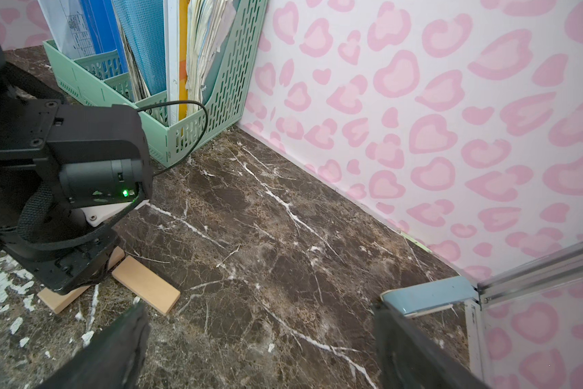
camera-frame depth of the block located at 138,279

12 in

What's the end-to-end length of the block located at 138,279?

4 in

